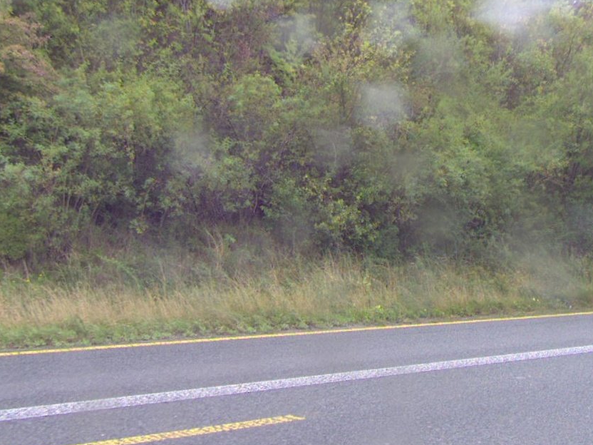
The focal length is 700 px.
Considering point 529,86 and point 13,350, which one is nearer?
point 13,350

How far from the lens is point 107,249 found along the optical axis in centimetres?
1320

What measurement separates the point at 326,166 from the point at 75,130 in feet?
20.5

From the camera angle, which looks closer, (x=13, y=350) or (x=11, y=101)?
(x=13, y=350)

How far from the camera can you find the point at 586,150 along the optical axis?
892 inches

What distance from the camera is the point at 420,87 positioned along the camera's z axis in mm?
19447

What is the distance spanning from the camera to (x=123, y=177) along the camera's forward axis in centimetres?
1328

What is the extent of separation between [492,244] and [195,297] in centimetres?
1021

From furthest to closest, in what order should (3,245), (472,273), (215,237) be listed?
(472,273)
(215,237)
(3,245)

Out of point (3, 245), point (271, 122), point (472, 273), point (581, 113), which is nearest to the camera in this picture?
point (3, 245)

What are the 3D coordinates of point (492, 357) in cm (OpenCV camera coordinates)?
(229, 153, 856)

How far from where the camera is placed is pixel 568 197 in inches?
875

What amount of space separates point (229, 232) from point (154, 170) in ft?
6.86

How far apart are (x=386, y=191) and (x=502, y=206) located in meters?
4.01

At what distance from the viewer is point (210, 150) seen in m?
14.5

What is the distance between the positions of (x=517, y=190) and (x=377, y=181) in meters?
5.55

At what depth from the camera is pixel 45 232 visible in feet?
40.0

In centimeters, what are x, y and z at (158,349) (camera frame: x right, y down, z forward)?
(-166, 146, 825)

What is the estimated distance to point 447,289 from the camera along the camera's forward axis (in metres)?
14.1

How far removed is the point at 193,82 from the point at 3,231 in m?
6.48

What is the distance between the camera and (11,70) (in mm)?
13036

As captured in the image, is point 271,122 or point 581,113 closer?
point 271,122

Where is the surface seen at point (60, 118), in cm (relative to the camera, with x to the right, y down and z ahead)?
(-503, -214, 1455)
